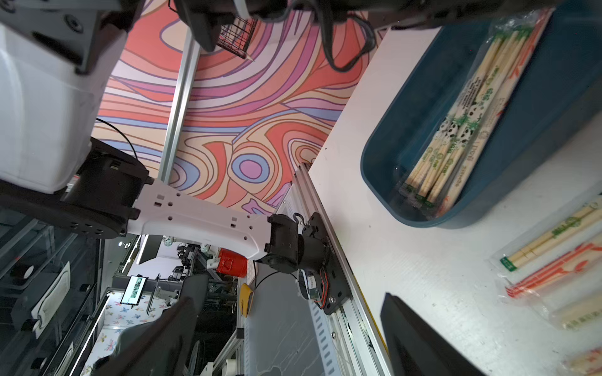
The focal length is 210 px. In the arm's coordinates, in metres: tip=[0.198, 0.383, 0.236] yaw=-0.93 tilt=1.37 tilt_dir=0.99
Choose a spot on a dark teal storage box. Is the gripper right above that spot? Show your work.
Dark teal storage box: pixel (538, 107)
Going straight down, the gripper lands at: (511, 345)
Gap right in the picture ≈ 0.122 m
Gap up in the picture ≈ 0.174 m
Picture right, in the arm's axes = (cos(yaw), sin(yaw)) = (cos(-0.93), sin(-0.93)) = (0.598, -0.802)
Picture up, in the arm's axes = (-sin(yaw), cos(yaw)) = (0.802, 0.598)
Move = gap right × picture right + gap up × picture up = 0.122 × (0.598, -0.802) + 0.174 × (0.802, 0.598) = (0.213, 0.006) m
Target = tip + move = (0.198, 0.383) + (0.213, 0.006) = (0.411, 0.389) m
Distance to move = √(0.213² + 0.006²) = 0.213 m
Lined up (within 0.02 m)? 0.213 ≥ 0.02, so no
